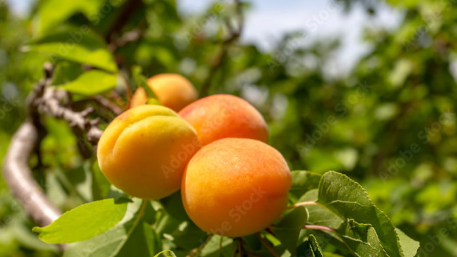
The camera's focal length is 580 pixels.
Input: Hey, how wide's the orange apricot near (x=235, y=187)? Measure in inches. Return JSON.
Output: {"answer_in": 1.9}
